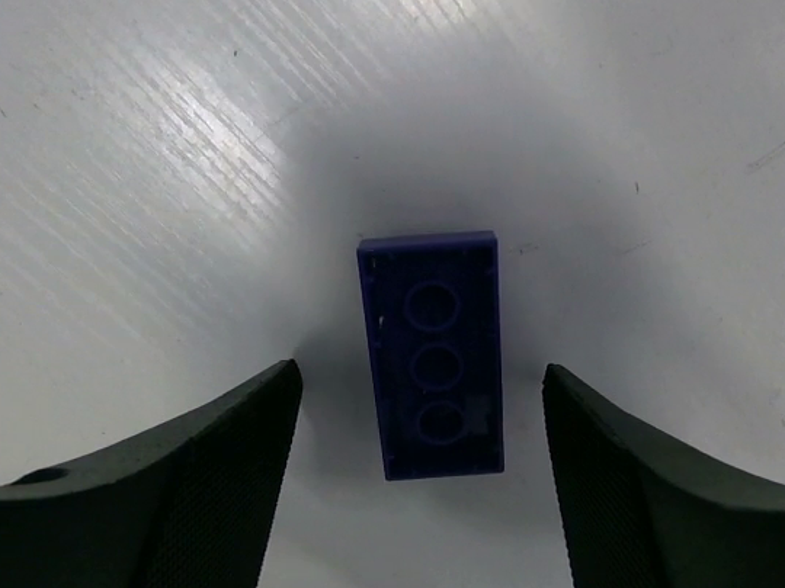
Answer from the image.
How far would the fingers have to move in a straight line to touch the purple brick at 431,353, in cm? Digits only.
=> 1.5
